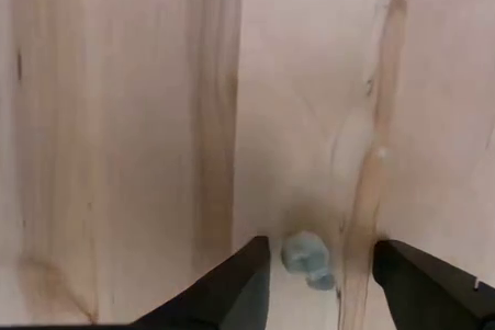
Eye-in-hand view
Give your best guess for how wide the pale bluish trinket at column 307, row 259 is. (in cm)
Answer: 1.3
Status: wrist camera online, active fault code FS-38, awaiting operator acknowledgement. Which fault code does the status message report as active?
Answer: Fault code FS-38
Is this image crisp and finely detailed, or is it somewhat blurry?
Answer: The image is somewhat blurry, with soft detail.
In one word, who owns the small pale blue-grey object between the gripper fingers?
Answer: Unknown
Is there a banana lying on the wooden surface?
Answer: No, there is no banana on the wooden surface.
